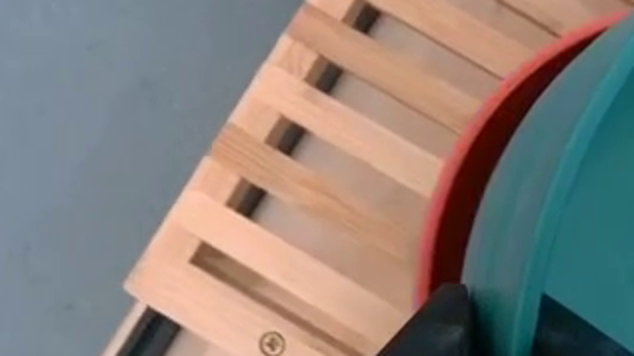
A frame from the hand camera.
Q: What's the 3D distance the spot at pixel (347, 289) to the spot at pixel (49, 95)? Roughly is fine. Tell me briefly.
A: 1.3 m or so.
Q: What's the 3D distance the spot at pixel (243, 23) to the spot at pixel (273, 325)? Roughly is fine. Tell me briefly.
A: 1.1 m or so.
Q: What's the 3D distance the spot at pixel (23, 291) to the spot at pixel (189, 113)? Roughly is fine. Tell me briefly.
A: 0.5 m or so.
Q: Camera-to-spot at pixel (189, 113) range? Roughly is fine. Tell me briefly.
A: About 1.3 m.
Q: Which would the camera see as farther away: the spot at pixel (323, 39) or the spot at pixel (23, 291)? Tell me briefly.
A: the spot at pixel (23, 291)
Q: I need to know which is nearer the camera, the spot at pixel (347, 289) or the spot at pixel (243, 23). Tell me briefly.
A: The spot at pixel (347, 289) is closer.
